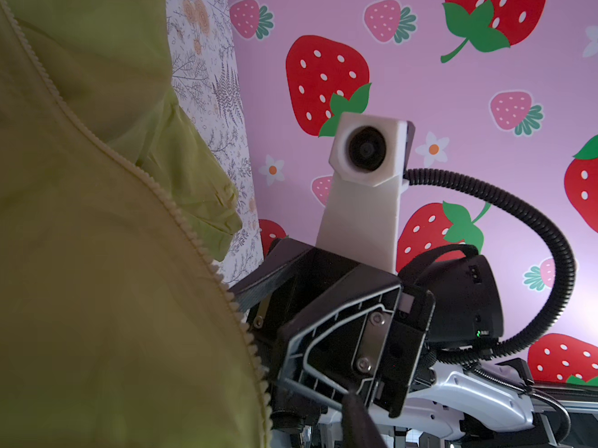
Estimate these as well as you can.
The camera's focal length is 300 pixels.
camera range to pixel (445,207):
636 mm
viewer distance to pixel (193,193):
349 mm
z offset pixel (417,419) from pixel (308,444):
328 mm
